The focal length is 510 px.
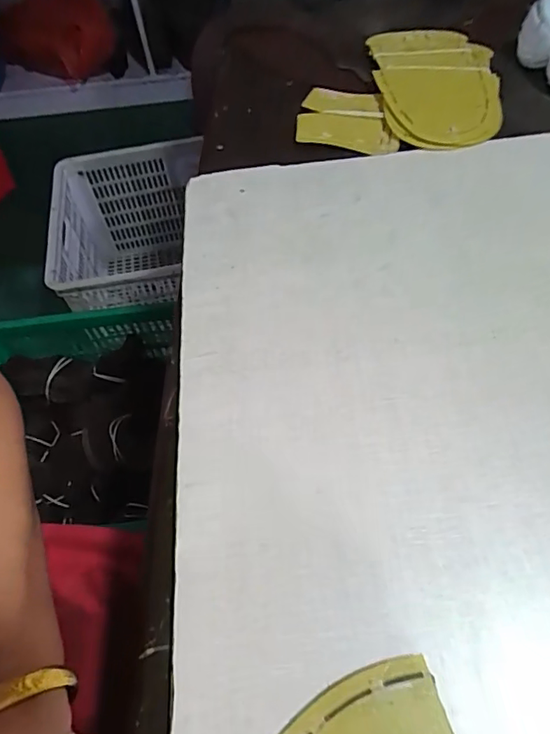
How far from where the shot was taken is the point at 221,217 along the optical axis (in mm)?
376

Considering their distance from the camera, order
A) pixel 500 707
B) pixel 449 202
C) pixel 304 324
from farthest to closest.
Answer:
1. pixel 449 202
2. pixel 304 324
3. pixel 500 707

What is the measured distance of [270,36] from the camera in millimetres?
556

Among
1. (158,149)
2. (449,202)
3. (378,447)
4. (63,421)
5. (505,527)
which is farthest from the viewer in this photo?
(158,149)

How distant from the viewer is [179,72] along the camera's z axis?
1.958m

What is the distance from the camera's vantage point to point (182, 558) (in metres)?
0.237

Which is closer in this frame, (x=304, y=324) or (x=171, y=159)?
(x=304, y=324)

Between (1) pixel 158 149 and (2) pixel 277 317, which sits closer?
(2) pixel 277 317

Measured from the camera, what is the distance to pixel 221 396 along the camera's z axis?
11.30 inches

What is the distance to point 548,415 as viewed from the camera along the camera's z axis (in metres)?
0.266

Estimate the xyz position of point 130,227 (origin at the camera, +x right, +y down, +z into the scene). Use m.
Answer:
(-0.396, -0.382, 1.392)

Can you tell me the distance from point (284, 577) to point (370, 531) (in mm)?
45

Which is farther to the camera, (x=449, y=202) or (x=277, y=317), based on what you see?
(x=449, y=202)

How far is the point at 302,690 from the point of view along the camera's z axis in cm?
20.6

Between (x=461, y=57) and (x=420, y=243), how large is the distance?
243 millimetres

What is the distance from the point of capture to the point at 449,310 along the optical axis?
0.314 metres

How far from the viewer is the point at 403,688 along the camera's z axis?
0.200 m

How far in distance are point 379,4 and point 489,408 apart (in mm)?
541

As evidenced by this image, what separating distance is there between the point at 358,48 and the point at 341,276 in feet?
1.001

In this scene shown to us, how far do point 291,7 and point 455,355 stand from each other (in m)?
0.522

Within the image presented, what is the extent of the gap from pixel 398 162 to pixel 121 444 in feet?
2.116

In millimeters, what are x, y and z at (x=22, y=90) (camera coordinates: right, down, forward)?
(-986, -1081, 1987)

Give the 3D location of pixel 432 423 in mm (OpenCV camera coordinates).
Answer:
(83, 30, 269)
